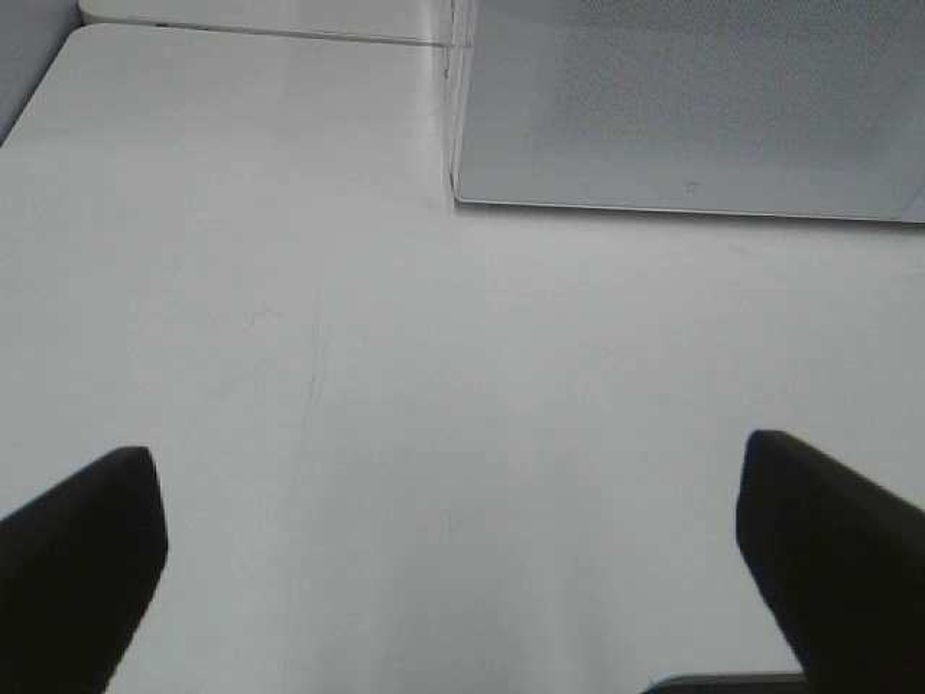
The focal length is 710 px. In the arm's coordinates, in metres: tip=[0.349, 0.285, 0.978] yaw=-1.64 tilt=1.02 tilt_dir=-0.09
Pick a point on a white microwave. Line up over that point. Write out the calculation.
White microwave: pixel (737, 107)
Where the gripper would land: below the picture
Error right in the picture: about 0.195 m
Error up in the picture: about 0.354 m
Picture right, in the arm's axes = (cos(yaw), sin(yaw)) = (cos(-1.64), sin(-1.64)) = (-0.069, -0.998)
Picture up, in the arm's axes = (-sin(yaw), cos(yaw)) = (0.998, -0.069)
Move = error right * picture right + error up * picture up = 0.195 * (-0.069, -0.998) + 0.354 * (0.998, -0.069) = (0.340, -0.219) m
Target = tip + move = (0.349, 0.285) + (0.340, -0.219) = (0.689, 0.066) m
Length of the move = sqrt(0.340^2 + (-0.219)^2) = 0.404 m
Already lined up (within 0.02 m)? 0.404 >= 0.02, so no
